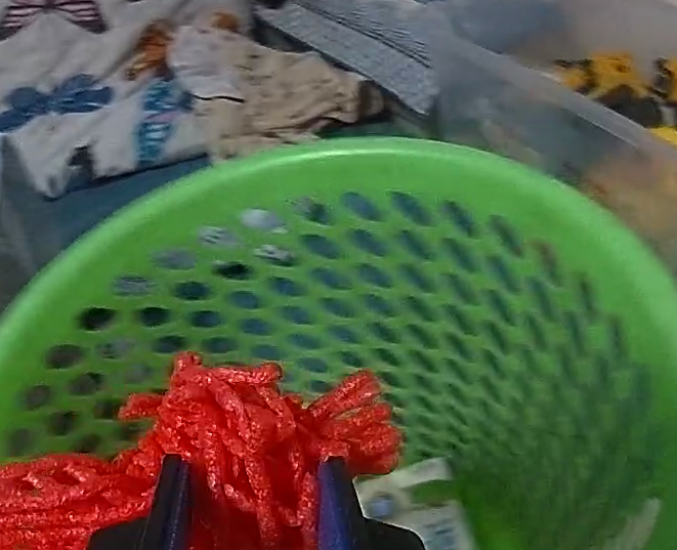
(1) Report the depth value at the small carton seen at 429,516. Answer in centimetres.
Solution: 35.2 cm
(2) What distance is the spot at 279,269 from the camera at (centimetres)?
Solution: 31.1 cm
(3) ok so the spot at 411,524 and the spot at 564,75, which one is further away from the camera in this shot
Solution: The spot at 564,75
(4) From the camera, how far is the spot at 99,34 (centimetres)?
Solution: 101.4 cm
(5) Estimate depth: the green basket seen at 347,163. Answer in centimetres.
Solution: 28.0 cm
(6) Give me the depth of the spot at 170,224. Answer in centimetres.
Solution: 28.0 cm
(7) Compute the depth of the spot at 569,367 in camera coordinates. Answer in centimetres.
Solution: 25.1 cm
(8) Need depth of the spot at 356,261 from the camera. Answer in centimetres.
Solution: 30.9 cm
